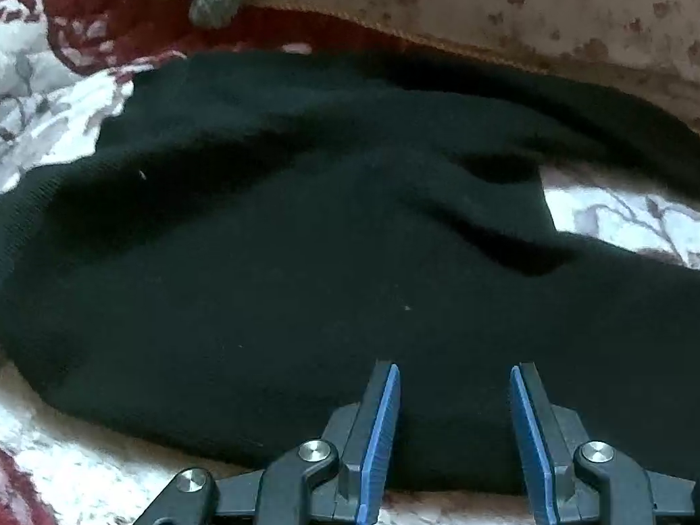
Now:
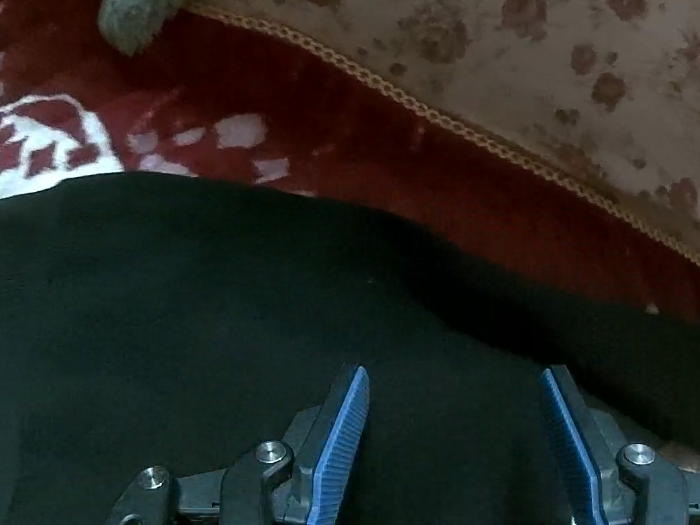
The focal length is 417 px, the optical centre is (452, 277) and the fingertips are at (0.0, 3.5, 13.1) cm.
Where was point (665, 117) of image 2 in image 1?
[560, 1]
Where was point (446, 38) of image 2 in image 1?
out of view
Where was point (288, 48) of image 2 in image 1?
[317, 15]
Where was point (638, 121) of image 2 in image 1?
[543, 9]
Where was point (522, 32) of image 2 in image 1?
out of view
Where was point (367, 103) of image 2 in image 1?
[368, 34]
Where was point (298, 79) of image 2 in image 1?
[325, 27]
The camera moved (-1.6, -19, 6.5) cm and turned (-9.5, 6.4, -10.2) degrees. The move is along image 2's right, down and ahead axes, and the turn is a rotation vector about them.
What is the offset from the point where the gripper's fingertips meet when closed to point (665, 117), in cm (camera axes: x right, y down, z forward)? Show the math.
Match in image 1: (560, 1)
Lens distortion: too large to triangulate
Depth by eye ≈ 22.0 cm
Right of the camera ≈ 13.2 cm
Down from the camera ≈ -9.9 cm
From the fingertips = (right, down, depth) − fingertips = (13.2, -9.9, 22.0) − (0.0, 3.5, 13.1) = (13.2, -13.4, 8.9) cm
Would the fingertips close on that exact spot? no
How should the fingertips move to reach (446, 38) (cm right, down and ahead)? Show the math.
Match in image 1: out of view, so can't triangulate
Depth by eye ≈ 20.2 cm
Right of the camera ≈ -0.3 cm
Down from the camera ≈ -13.1 cm
From the fingertips = (right, down, depth) − fingertips = (-0.3, -13.1, 20.2) − (0.0, 3.5, 13.1) = (-0.3, -16.6, 7.1) cm
Would the fingertips close on that exact spot? no
